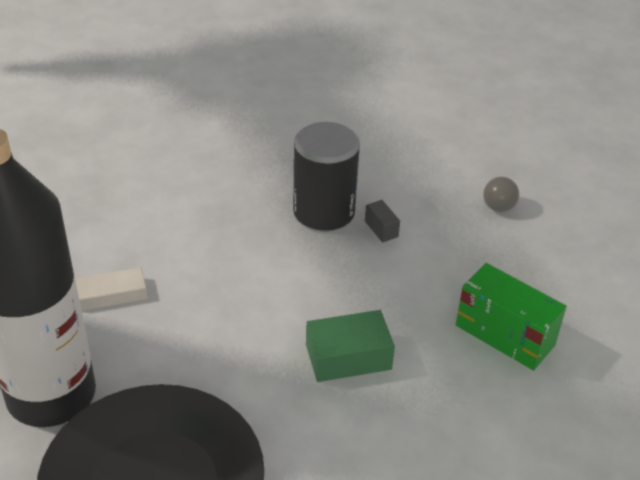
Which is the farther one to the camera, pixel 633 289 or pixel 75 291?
pixel 633 289

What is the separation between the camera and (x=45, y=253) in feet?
2.660

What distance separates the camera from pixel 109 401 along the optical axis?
3.098 ft

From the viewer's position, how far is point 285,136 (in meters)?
1.290

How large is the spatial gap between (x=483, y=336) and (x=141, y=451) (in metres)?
0.368

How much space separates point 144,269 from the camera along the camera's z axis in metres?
1.104

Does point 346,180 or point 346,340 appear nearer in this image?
point 346,340

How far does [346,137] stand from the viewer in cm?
111.0

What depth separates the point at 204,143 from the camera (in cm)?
127.4

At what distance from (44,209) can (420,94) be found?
2.281 feet

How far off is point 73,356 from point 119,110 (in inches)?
19.78

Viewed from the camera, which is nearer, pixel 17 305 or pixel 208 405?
pixel 17 305

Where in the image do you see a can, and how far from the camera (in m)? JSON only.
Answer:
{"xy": [325, 176], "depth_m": 1.096}

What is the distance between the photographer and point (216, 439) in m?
0.929

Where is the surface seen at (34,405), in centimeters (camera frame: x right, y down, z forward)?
(-26.6, 15.4, 92.1)

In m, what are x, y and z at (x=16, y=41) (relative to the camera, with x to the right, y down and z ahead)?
(-0.441, -0.289, 1.437)

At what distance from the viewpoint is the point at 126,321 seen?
1046 millimetres

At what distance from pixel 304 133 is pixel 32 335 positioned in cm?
40.1
